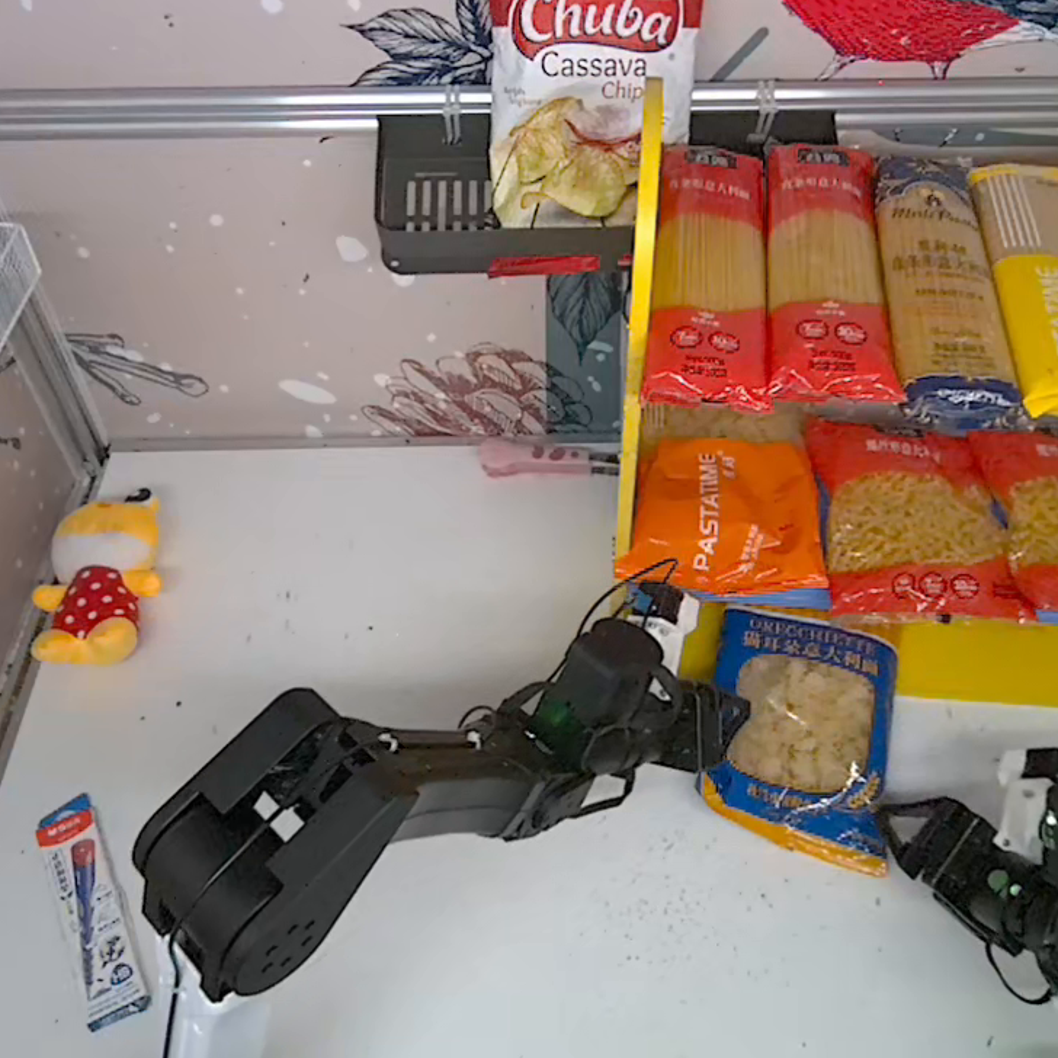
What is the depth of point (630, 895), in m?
0.89
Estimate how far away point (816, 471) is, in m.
0.96
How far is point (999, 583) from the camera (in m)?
0.89
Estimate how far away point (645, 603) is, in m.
0.84
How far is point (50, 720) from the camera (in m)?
1.01
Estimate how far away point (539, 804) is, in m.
0.71
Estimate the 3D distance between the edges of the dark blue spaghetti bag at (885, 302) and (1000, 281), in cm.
8.6
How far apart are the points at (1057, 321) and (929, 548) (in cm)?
25.0
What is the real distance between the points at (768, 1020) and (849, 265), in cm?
58.3
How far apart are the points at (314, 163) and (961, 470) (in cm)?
67.4
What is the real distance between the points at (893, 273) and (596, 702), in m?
0.37
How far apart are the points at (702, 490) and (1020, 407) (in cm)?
32.1
